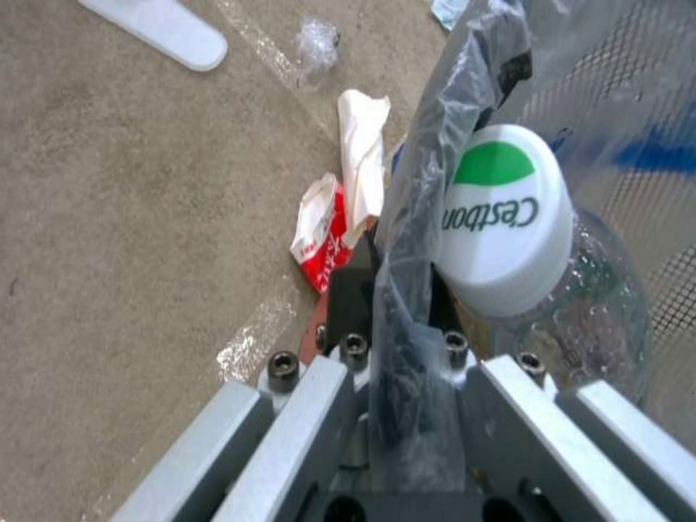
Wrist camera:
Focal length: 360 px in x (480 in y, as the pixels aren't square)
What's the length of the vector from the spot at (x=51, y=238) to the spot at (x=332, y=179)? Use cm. 33.7 cm
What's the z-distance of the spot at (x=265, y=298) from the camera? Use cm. 46.3 cm
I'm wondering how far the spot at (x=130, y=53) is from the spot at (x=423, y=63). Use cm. 56.0 cm
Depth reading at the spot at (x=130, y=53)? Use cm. 52.3 cm
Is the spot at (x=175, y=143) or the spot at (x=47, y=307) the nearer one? The spot at (x=47, y=307)
